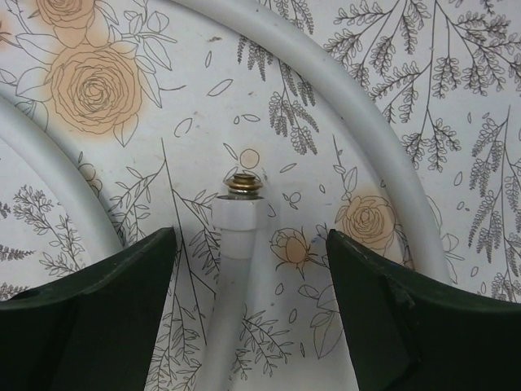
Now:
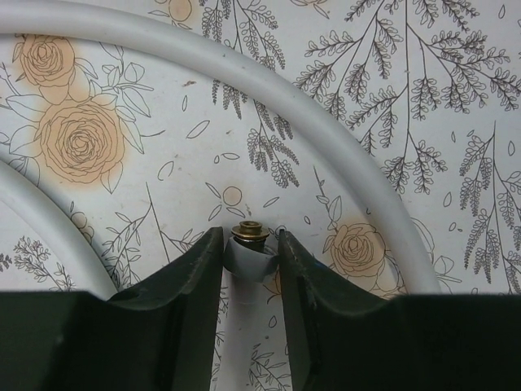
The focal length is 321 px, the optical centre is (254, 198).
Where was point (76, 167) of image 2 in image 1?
[88, 116]
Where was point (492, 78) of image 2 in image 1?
[511, 63]
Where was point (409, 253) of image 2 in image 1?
[421, 227]
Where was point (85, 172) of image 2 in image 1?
[98, 122]
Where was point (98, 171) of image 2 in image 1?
[112, 122]
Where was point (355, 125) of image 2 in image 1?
[377, 97]
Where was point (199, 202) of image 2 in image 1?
[215, 162]
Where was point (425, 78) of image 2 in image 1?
[448, 57]
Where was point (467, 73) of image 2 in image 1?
[488, 56]
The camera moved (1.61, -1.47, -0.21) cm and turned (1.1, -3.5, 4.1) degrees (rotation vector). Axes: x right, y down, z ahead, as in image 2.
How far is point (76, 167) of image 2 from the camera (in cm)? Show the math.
Match in image 1: (88, 116)
Lens distortion: small
Corrected for the turn = (88, 116) rotated by (-1.1, 3.5, -4.1) degrees = (108, 136)
Shift in x = 108 - 76 = 32 px
Pixels from centre = 108 - 254 = -146 px
Depth = (focal length * move right - pixels from centre * move ahead) / shift = (321 * 1.61 - (-146) * (-0.21)) / 32 = (516.81 - 30.66) / 32 = 486.15 / 32 = 15.2 cm
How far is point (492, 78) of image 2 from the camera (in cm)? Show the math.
Match in image 1: (511, 63)
Lens distortion: small
Corrected for the turn = (511, 63) rotated by (-1.1, 3.5, -4.1) degrees = (532, 44)
Shift in x = 532 - 492 = 40 px
Pixels from centre = 532 - 254 = 278 px
Depth = (focal length * move right - pixels from centre * move ahead) / shift = (321 * 1.61 - 278 * (-0.21)) / 40 = (516.81 - (-58.38)) / 40 = 575.19 / 40 = 14.4 cm
